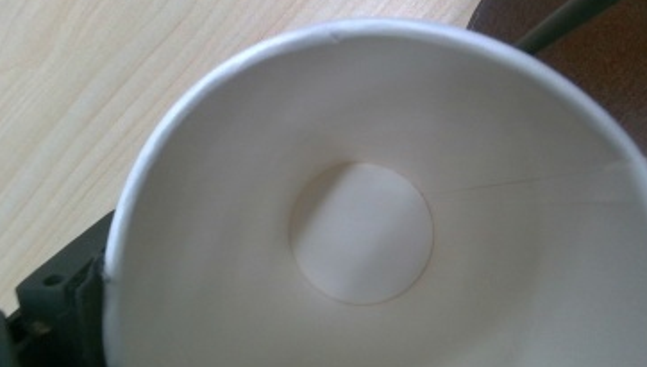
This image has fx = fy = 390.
The range from the camera to the point at (428,11) is 167 millimeters.
Measured point to point, the point at (40,242) and the point at (38,246) are 2 millimeters apart.
In camera coordinates, the point at (302,11) has a depth of 169 millimeters.
